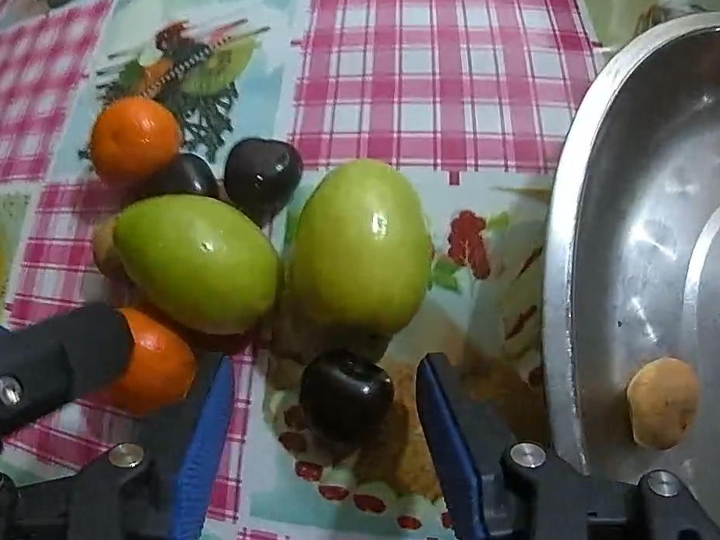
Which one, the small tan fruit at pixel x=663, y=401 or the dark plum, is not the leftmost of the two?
the small tan fruit
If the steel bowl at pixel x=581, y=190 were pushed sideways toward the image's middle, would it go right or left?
left
